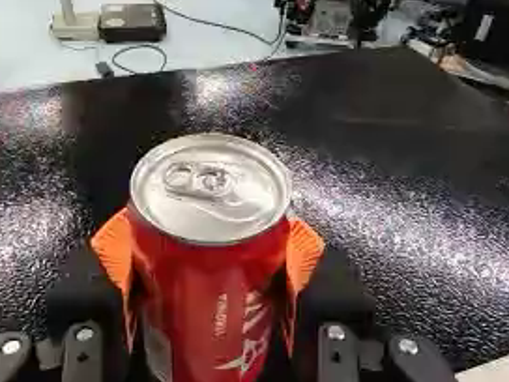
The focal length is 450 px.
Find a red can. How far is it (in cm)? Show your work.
Position in the image: (208, 311)
Endpoints: (136, 264), (276, 272)
Apparent size = sqrt((276 - 136)**2 + (272 - 264)**2) = 140 px
True size ~ 5.1 cm
Depth = focal length * true size / apparent size = 450 * 5.1 / 140 = 16.4 cm
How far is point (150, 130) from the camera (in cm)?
37.5
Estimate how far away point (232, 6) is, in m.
2.813
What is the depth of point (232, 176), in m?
0.175
